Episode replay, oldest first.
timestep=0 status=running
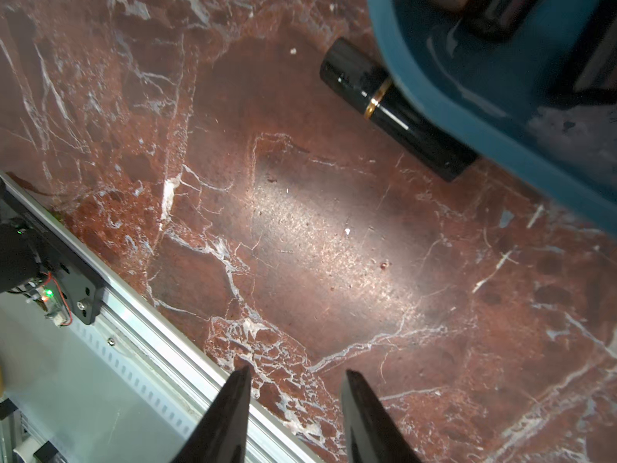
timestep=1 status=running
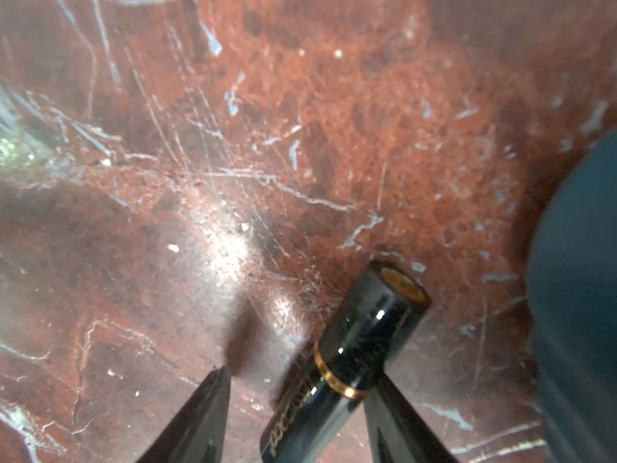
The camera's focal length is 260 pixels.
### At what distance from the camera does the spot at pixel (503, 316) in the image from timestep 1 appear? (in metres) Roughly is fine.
0.08

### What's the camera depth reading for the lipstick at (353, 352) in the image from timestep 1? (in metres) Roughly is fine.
0.07

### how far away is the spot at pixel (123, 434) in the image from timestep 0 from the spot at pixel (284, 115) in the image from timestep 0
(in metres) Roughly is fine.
0.46

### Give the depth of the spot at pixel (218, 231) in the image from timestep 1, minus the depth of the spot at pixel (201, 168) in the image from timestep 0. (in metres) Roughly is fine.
-0.10

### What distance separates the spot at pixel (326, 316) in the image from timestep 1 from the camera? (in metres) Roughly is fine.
0.09

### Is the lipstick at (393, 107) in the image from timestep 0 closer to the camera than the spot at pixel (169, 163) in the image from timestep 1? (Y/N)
N

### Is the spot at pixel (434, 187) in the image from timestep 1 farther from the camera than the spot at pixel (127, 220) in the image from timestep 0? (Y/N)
N

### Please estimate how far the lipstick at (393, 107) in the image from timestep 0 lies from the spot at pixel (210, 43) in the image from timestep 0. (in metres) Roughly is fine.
0.12

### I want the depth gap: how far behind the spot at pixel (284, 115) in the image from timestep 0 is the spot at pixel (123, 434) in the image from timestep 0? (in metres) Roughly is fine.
0.20

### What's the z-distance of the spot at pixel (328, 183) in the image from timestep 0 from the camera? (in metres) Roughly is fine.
0.16

